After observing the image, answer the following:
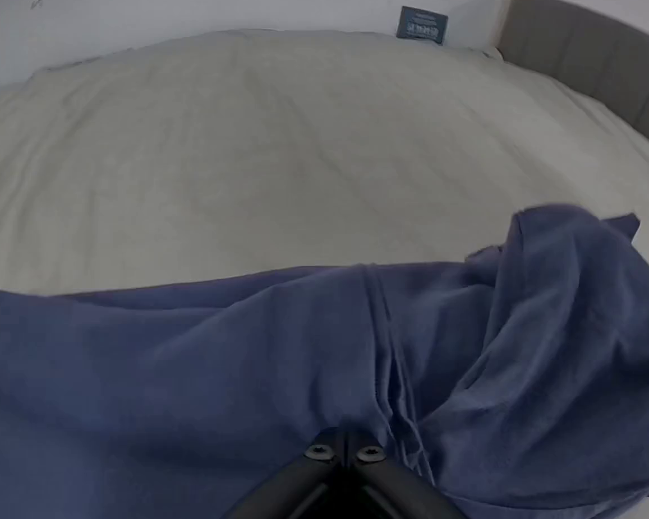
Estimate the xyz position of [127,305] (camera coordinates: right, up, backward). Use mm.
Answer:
(-99, -20, -140)

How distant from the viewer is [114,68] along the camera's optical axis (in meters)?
0.468

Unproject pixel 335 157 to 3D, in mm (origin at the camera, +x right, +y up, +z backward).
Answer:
(8, 79, -241)

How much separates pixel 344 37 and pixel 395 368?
2.735 ft

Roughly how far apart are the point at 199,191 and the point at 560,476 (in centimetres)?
25.8

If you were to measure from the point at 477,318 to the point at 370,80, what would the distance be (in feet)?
1.192

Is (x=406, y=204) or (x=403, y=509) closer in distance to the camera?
(x=403, y=509)

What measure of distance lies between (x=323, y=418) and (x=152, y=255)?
12.8 cm

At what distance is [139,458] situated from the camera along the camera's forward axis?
98mm

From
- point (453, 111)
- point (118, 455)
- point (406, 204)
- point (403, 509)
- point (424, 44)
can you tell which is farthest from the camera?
point (424, 44)

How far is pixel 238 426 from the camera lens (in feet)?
0.362

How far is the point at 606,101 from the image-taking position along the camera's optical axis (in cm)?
50.8

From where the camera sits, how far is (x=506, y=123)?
1.154 feet

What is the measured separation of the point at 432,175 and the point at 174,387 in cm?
22.7

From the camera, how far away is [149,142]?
24.1cm

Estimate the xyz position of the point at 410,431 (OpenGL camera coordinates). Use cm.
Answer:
(3.3, -6.7, -10.9)

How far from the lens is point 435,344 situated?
0.131 meters

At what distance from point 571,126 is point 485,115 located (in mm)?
221

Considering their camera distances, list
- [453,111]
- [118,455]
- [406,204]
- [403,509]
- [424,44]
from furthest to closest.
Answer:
[424,44] → [453,111] → [406,204] → [118,455] → [403,509]

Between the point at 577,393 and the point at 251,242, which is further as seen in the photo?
the point at 251,242

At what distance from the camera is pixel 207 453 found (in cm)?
10.3

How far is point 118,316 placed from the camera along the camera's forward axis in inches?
5.20

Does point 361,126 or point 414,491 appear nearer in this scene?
point 414,491
